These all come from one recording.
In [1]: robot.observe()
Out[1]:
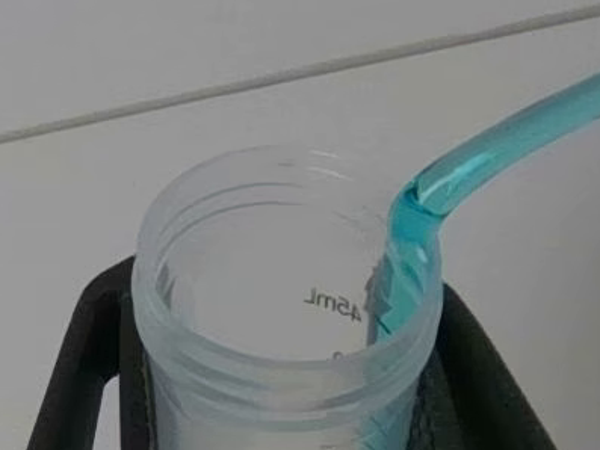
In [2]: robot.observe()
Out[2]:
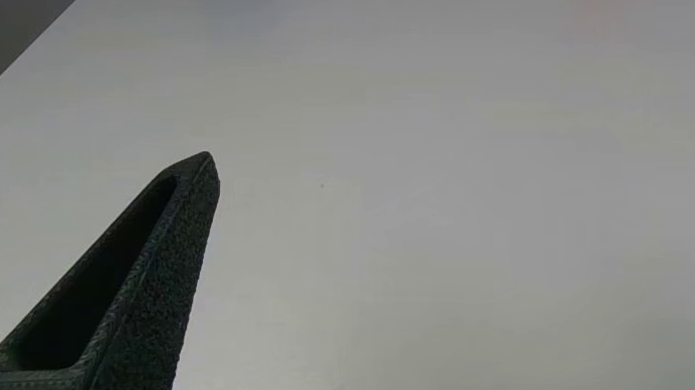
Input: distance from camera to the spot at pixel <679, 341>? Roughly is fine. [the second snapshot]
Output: ~9 inches.
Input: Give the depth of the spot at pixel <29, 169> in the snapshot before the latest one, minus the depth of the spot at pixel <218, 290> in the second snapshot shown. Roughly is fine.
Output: 5 inches.
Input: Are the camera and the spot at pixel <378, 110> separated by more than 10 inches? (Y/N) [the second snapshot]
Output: Y.
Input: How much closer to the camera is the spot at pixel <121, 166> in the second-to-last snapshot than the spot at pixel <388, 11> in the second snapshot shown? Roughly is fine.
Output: 3 inches.
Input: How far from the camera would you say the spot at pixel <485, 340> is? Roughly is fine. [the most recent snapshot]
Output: ~10 inches.
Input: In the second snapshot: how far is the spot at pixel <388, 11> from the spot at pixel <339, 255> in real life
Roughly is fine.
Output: ~10 inches.
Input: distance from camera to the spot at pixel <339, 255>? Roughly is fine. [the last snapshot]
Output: ~11 inches.
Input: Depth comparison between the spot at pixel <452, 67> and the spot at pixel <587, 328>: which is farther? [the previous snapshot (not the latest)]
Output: The spot at pixel <452, 67>.
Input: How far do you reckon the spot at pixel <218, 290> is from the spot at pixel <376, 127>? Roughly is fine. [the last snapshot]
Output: ~5 inches.
